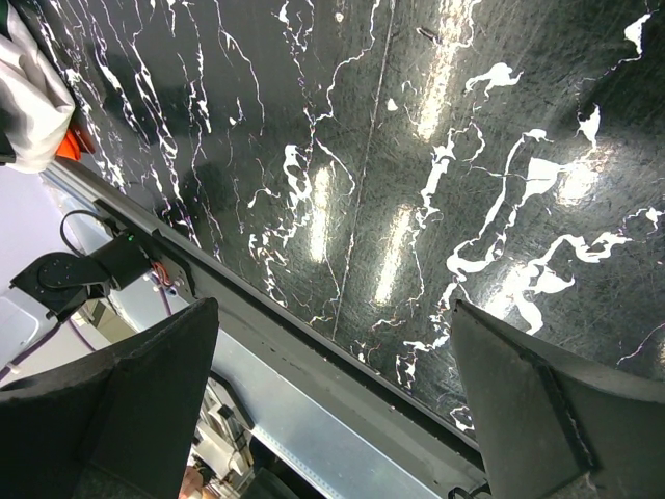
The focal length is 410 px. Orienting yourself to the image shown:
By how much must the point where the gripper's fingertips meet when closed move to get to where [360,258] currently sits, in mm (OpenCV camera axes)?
(19, -16, 149)

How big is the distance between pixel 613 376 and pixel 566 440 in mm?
16

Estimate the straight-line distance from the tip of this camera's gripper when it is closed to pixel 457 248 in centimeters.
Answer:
11.6

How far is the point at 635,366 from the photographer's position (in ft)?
0.69

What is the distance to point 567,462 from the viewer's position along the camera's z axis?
0.07 metres

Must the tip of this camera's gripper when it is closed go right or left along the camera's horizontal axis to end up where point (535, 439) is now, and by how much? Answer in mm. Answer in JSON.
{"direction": "right", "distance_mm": 44}

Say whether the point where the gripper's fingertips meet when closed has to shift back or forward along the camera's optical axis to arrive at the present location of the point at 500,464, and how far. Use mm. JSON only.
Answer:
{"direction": "back", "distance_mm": 45}

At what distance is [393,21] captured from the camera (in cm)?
18.2

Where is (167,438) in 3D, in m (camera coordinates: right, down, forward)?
(-0.044, 0.048, 0.104)

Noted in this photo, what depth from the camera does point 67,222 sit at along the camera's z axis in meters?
0.80

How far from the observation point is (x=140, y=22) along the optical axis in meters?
0.29

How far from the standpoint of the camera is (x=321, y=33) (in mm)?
207

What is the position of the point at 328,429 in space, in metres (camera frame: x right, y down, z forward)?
(-0.011, 0.245, 0.566)

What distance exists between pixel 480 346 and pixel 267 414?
679 millimetres

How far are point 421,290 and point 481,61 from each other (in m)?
0.15

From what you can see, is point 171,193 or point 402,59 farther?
point 171,193

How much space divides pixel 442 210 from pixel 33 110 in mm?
445

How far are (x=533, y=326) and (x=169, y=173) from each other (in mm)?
349

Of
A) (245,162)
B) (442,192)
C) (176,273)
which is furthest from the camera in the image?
(176,273)

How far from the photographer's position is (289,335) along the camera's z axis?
1.498ft

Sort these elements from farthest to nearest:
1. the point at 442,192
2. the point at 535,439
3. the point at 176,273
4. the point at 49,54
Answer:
the point at 176,273
the point at 49,54
the point at 442,192
the point at 535,439

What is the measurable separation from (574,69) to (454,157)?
6.4cm

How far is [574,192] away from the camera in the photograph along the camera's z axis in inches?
7.01

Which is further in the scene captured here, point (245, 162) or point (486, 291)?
point (245, 162)

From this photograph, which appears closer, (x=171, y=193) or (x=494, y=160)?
(x=494, y=160)

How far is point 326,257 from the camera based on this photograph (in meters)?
0.32

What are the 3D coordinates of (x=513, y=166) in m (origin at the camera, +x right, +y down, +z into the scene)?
(0.082, -0.040, 0.188)
